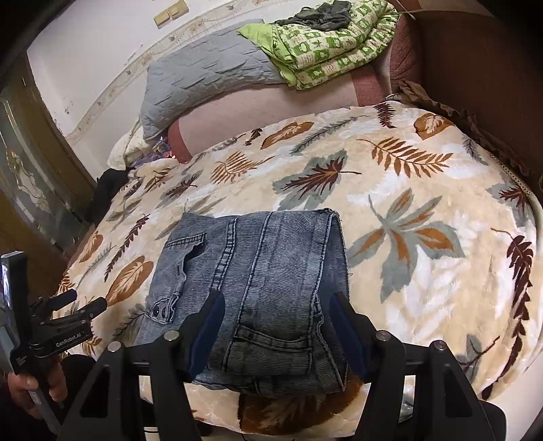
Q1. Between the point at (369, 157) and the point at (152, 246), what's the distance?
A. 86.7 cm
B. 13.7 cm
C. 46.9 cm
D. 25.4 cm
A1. C

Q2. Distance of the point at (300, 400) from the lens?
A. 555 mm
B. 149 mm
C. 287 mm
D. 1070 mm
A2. B

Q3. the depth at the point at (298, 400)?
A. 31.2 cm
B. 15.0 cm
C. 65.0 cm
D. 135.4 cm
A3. B

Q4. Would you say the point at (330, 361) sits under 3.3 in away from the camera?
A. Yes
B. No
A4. B

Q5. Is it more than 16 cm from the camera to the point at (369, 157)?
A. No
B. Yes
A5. B

